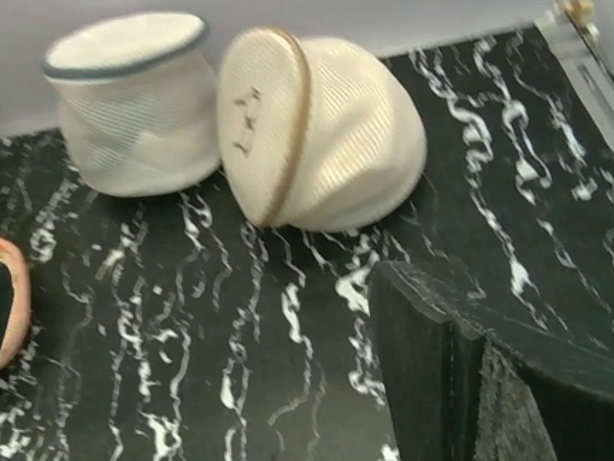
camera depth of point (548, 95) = 610 millimetres
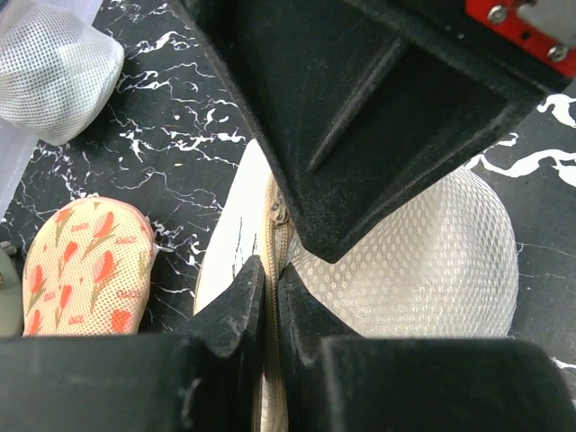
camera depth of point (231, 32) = 83 millimetres
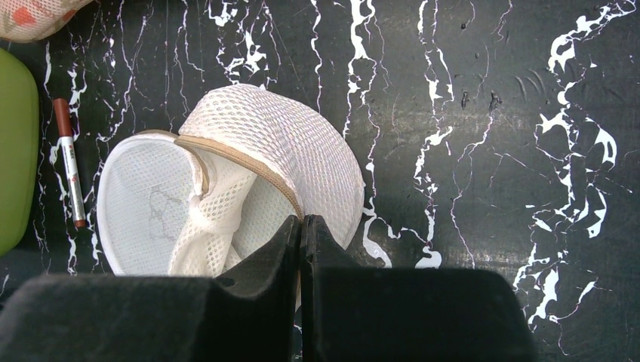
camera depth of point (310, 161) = 191 millimetres
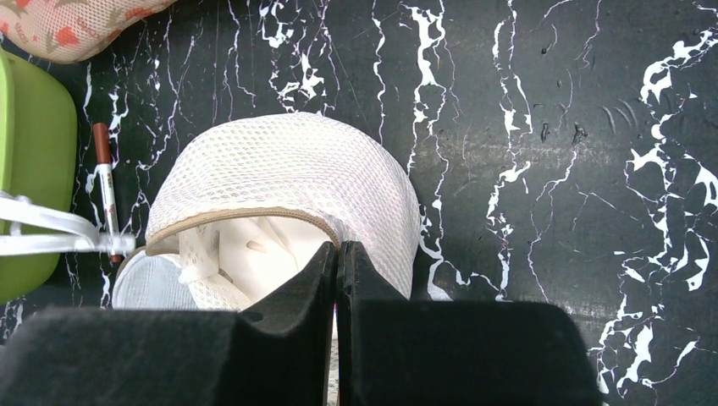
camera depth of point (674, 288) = 234 millimetres
